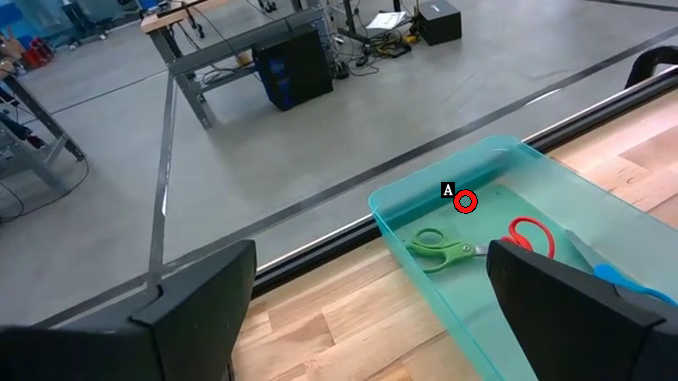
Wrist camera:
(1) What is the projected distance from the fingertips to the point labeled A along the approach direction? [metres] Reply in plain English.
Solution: Counting only the direction the gripper points, the point labeled A is ahead of the jaw tips by 0.295m.
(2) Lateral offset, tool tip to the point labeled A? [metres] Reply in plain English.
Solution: Measured left/right from the fingertips, the point labeled A sits 0.140m to the right.
